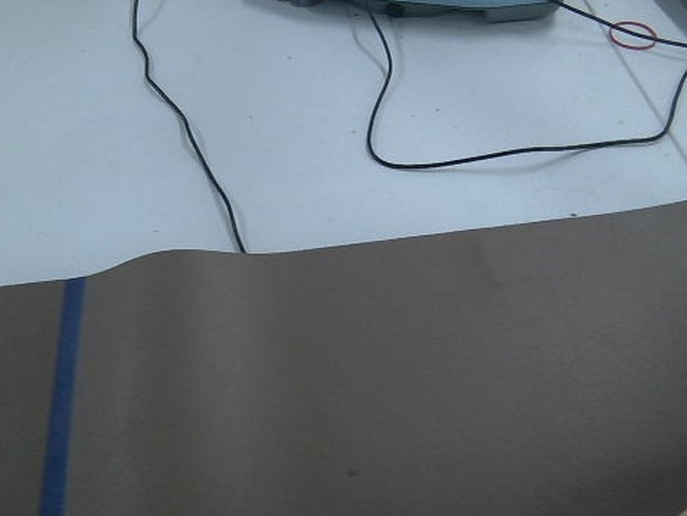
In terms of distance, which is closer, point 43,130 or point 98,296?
point 98,296

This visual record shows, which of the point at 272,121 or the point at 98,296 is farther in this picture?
the point at 272,121

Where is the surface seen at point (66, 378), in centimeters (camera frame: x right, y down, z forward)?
(-12.3, 5.4, 29.4)

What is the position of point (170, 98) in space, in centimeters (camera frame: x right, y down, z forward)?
(-14.9, -13.7, 58.4)

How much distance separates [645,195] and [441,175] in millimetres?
148

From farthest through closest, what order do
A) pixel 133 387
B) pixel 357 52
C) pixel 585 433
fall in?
pixel 357 52
pixel 133 387
pixel 585 433

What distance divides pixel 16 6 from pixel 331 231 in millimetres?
449

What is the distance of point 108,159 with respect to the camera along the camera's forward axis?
1.768ft

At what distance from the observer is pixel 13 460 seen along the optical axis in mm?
270

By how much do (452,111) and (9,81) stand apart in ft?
1.301

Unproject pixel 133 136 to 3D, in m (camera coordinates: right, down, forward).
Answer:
(-0.174, -0.100, 0.556)

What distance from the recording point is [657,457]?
26.2 cm

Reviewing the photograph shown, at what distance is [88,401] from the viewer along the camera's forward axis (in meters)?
0.286

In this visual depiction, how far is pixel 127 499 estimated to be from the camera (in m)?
0.258

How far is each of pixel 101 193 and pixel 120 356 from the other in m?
0.250

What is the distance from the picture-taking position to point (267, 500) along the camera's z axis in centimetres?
25.6

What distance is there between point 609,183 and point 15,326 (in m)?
0.410

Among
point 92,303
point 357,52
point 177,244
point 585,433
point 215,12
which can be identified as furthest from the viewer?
point 215,12

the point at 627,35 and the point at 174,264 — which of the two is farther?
the point at 627,35

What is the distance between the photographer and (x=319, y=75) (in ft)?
1.955

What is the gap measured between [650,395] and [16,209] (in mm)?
449

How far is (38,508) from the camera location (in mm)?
257

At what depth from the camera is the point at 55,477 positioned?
0.265 meters
